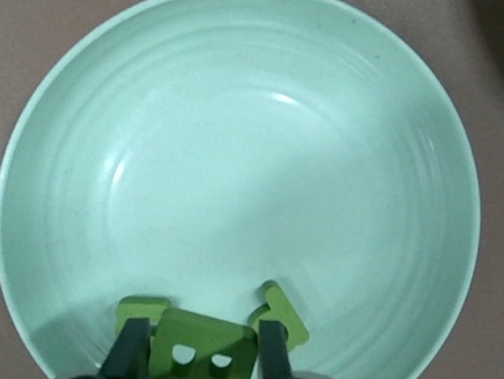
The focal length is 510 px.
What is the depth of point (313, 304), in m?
0.235
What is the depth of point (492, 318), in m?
0.249
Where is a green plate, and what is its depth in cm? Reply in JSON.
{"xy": [240, 135], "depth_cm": 22.2}
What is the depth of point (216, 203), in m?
0.225
